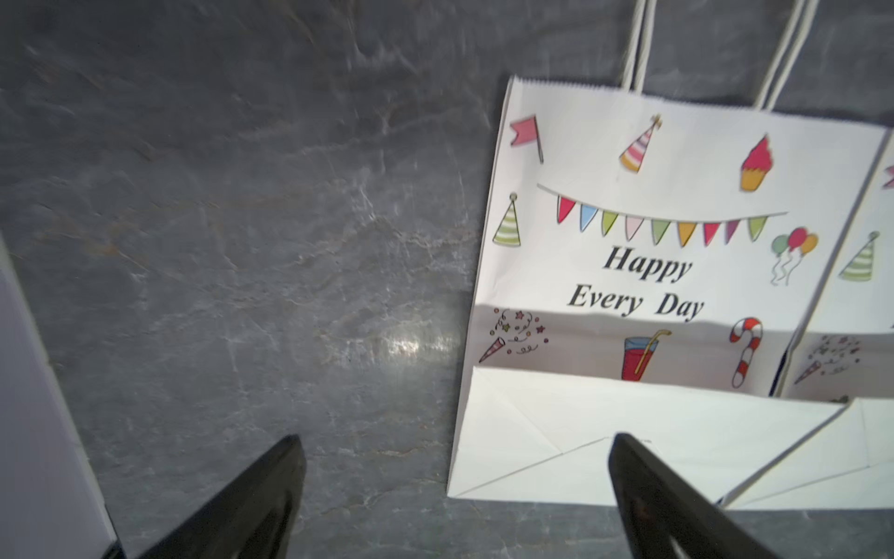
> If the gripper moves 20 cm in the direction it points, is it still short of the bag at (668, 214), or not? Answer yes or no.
No.
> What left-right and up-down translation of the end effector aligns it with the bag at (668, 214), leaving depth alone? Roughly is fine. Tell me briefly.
13 cm to the right and 3 cm up.
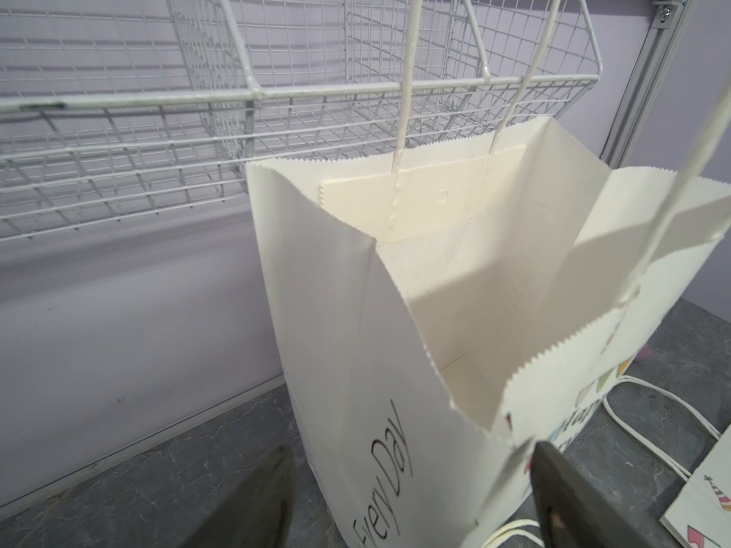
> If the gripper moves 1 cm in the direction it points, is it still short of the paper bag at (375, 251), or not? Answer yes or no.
Yes.
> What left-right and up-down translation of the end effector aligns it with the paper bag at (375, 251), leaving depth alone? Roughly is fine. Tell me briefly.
1 cm to the left and 5 cm up.
